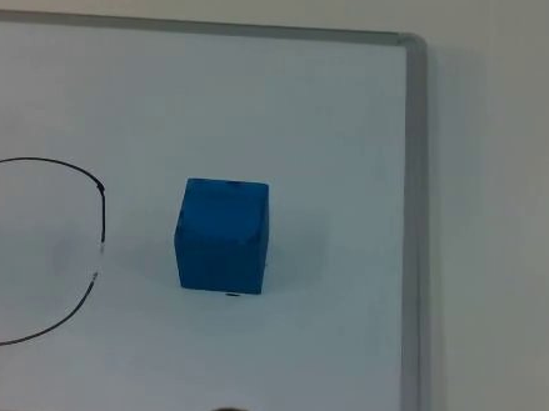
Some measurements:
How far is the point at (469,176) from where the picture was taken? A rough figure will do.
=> ~54 centimetres
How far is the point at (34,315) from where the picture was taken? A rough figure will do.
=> ~46 centimetres
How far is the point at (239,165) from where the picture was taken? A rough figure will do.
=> ~54 centimetres
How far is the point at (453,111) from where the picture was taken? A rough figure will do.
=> ~59 centimetres
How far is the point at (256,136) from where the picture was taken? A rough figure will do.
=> ~56 centimetres
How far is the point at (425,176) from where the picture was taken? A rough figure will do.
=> ~53 centimetres
